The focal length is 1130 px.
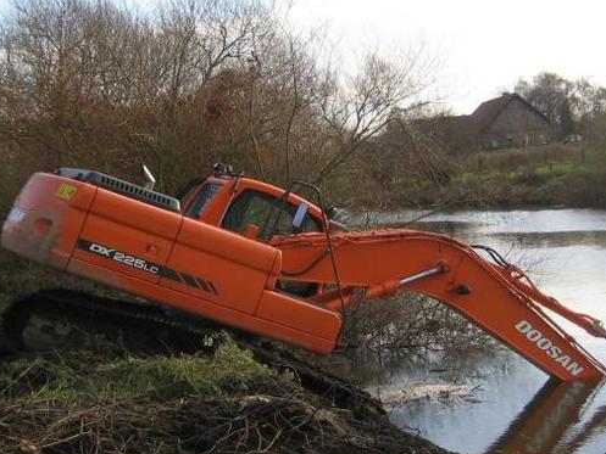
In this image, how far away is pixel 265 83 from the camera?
1776 centimetres

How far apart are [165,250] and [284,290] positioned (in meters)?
1.65

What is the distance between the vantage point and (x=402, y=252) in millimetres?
11086

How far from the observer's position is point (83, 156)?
56.5 ft

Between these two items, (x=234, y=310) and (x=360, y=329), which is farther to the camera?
(x=360, y=329)

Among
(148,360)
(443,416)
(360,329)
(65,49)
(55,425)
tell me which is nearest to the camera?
(55,425)

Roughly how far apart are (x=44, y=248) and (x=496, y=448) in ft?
14.4

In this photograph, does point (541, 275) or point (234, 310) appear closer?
point (234, 310)

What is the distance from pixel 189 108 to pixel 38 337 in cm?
657

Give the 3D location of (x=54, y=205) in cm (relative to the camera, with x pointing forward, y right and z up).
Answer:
(986, -217, 19)

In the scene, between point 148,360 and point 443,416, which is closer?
point 148,360

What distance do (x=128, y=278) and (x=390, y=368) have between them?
5475mm

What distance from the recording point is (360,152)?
1738cm

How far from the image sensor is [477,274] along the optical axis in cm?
1133

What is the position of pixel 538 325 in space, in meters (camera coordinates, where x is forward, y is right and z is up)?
(11.73, 2.43, -1.02)

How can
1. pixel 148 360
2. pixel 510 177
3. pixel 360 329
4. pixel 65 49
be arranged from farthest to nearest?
1. pixel 510 177
2. pixel 65 49
3. pixel 360 329
4. pixel 148 360

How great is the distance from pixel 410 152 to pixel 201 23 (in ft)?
15.9

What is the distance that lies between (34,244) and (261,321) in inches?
83.2

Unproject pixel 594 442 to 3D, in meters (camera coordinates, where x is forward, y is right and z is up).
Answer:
(10.32, 2.65, -1.97)

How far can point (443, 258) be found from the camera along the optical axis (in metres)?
11.2

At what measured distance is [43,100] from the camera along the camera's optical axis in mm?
17695

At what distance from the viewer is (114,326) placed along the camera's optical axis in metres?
10.9

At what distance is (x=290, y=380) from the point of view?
891 centimetres
